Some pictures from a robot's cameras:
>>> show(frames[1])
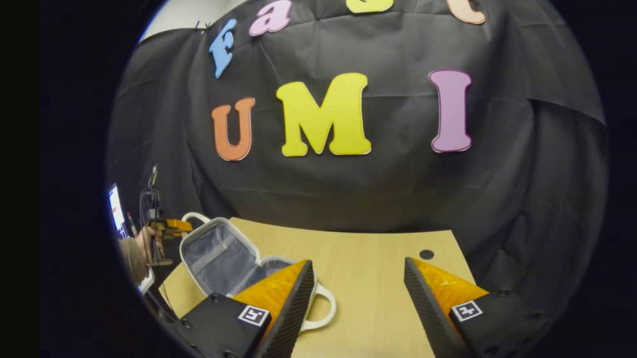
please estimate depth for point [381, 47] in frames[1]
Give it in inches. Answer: 23.4
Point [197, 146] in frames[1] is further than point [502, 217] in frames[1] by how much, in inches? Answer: 15.6
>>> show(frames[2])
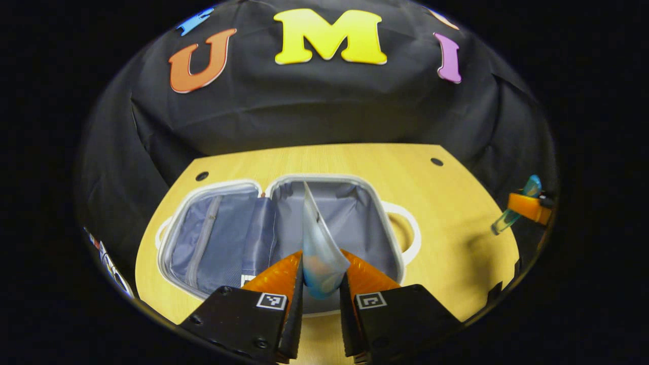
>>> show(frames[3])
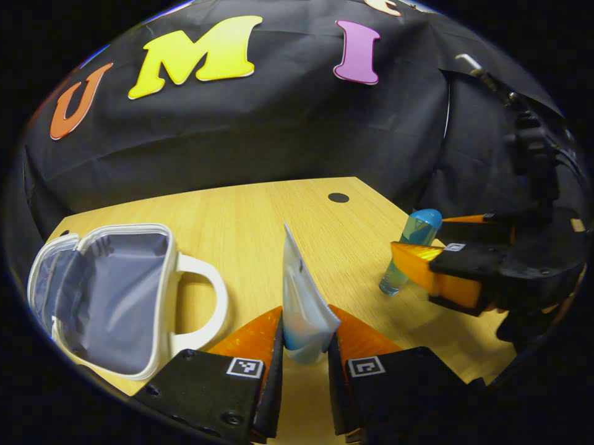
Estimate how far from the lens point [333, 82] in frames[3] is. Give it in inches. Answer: 15.7
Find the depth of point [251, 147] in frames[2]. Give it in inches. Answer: 21.1
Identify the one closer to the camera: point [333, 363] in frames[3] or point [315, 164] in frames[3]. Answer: point [333, 363] in frames[3]
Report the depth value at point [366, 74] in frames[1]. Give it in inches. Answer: 25.3
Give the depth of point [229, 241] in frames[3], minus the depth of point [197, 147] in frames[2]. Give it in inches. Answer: -5.7
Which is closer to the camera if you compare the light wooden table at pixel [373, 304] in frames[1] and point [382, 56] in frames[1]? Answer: light wooden table at pixel [373, 304] in frames[1]
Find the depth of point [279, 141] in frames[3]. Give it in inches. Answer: 18.9
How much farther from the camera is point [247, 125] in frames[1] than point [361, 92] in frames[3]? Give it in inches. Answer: 17.3
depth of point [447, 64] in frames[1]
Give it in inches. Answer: 21.2
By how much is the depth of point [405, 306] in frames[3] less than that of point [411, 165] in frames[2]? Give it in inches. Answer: 9.9
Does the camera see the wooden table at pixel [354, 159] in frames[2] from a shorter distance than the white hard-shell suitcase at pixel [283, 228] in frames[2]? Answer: No.
